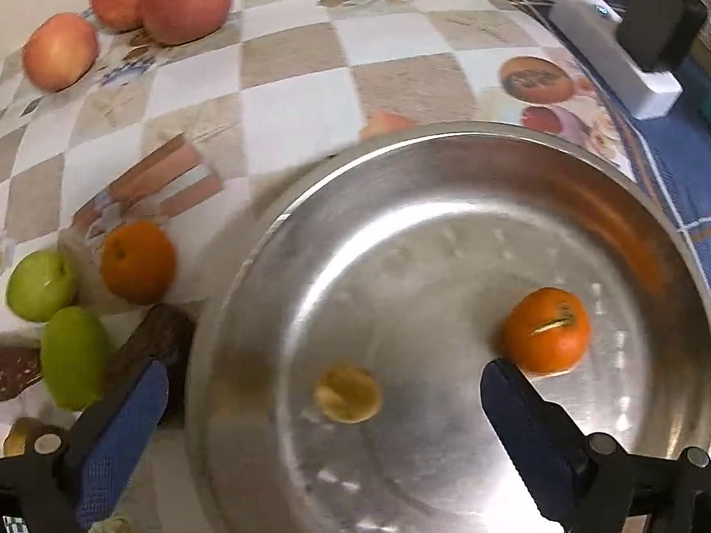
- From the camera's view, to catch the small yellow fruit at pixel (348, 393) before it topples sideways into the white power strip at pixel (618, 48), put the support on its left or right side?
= right
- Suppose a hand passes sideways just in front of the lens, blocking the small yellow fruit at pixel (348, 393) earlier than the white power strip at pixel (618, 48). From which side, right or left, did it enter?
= left
